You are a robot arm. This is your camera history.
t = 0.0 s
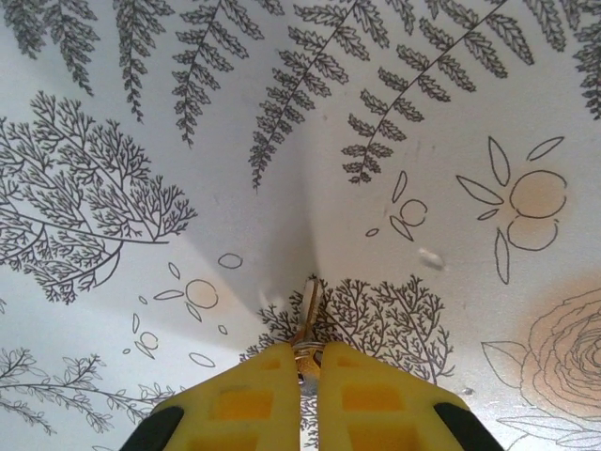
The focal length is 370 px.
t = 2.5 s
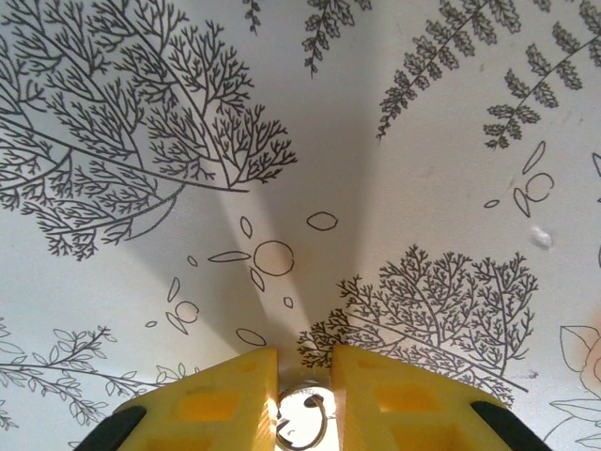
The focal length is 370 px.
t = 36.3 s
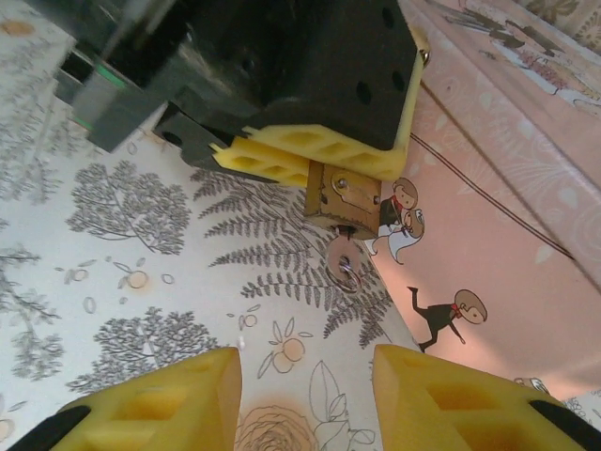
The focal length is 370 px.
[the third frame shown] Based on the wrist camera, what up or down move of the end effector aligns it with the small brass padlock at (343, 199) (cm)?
up 3.1
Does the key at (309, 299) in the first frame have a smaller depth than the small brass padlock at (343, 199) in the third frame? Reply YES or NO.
YES
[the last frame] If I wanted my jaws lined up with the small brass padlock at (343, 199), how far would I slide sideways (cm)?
right 1.1
